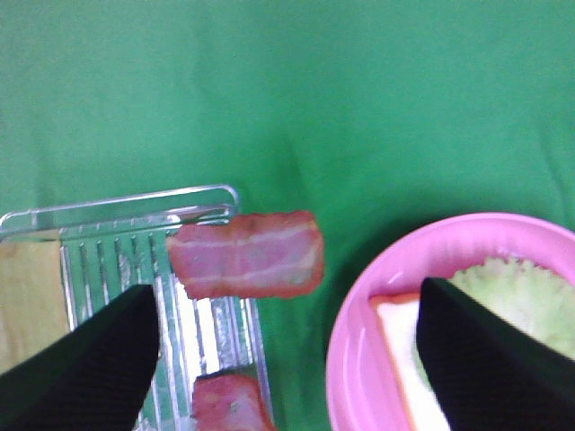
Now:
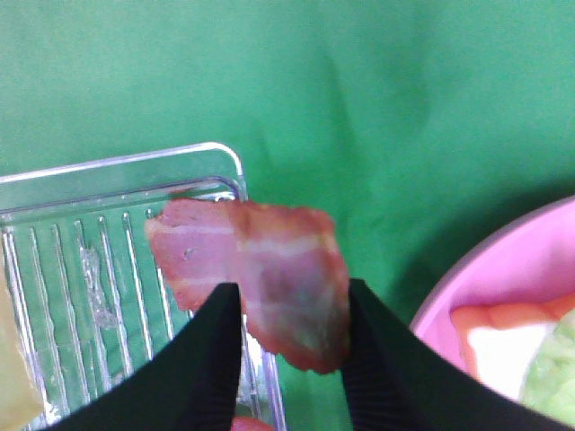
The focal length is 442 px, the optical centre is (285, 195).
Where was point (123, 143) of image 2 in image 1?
[153, 186]
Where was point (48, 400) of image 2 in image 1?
hidden
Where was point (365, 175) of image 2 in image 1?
[312, 210]
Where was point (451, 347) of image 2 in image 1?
[368, 322]
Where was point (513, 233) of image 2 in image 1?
[398, 242]
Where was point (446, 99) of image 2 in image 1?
[362, 164]
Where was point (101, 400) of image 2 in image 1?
on the gripper
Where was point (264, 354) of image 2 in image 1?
[244, 332]
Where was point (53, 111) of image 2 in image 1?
[105, 164]
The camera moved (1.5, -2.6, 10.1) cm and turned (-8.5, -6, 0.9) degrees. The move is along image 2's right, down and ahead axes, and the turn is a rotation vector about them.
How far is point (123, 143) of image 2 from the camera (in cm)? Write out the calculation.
Match in image 1: (153, 186)
Lens distortion: small
With the camera's turn undone = (153, 186) rotated by (8.5, 6, -0.9) degrees = (200, 122)
Shift in x = 200 - 123 = 77 px
Pixels from centre = 200 - 285 = -85 px
Depth = (focal length * move right - pixels from centre * move ahead) / shift = (442 * 1.5 - (-85) * 10.1) / 77 = (663 - (-858.5)) / 77 = 1521.5 / 77 = 19.8 cm
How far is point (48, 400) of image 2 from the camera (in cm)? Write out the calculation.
Match in image 1: hidden, so can't triangulate
Depth ~ 20.8 cm
